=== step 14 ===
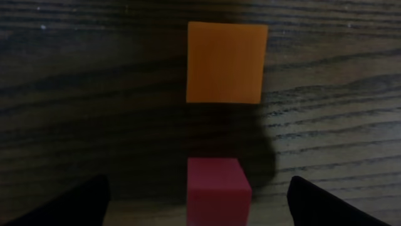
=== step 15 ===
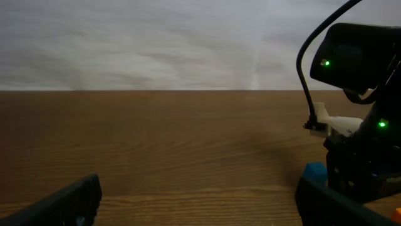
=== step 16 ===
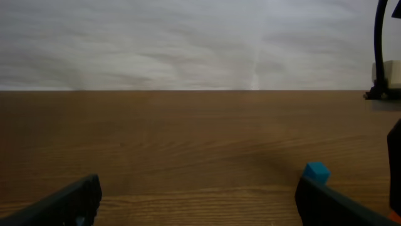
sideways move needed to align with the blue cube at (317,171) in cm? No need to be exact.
18 centimetres right
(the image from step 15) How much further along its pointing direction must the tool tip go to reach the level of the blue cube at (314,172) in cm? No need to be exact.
18 centimetres
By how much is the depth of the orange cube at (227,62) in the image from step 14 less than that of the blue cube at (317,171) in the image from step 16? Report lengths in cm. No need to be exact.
25 centimetres
